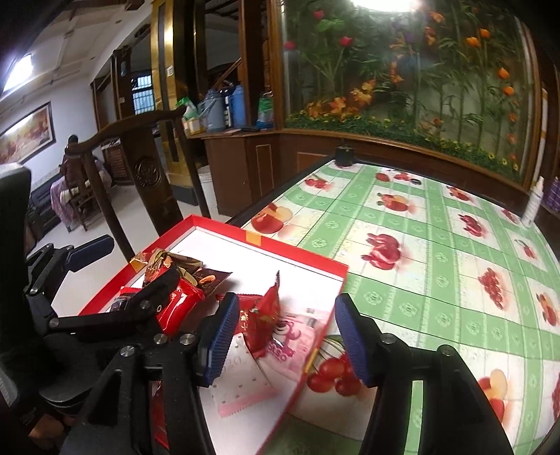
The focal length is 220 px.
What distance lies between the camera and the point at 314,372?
17.8cm

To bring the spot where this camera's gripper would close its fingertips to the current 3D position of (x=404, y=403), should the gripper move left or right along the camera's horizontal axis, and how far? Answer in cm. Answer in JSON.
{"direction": "right", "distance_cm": 3.5}

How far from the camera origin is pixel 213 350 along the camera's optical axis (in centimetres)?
7.1

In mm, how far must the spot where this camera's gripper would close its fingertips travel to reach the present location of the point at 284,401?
105

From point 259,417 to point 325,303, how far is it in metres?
0.144

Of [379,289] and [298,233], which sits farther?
[298,233]

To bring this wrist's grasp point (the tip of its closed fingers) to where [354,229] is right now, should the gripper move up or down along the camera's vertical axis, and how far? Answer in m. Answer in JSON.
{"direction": "up", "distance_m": 0.056}

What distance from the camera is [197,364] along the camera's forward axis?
0.064 metres

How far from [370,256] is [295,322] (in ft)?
0.558

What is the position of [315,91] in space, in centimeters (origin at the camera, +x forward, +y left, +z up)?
(115.7, -19.8, 97.5)

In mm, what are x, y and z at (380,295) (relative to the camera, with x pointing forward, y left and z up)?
(246, -119, -68)

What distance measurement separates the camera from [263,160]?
1.472 metres

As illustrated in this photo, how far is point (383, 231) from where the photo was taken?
350mm

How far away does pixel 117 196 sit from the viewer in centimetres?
268.7

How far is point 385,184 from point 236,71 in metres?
1.780

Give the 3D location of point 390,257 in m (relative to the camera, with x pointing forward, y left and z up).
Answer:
(0.299, -0.159, -0.025)

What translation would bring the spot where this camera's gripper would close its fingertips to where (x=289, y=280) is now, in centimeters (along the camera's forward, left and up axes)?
(13.6, -0.4, -1.3)

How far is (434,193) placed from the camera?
480mm

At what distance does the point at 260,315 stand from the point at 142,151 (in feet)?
2.055

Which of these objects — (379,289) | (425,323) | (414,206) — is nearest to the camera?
(425,323)

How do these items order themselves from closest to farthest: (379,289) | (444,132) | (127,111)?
(379,289) → (444,132) → (127,111)

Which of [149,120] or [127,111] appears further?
[127,111]

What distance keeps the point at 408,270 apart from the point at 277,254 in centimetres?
19.1

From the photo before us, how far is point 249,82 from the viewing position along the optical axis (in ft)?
4.041

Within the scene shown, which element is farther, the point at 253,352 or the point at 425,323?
the point at 425,323

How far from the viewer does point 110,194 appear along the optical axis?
282.6cm

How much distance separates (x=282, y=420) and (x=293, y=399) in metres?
0.023
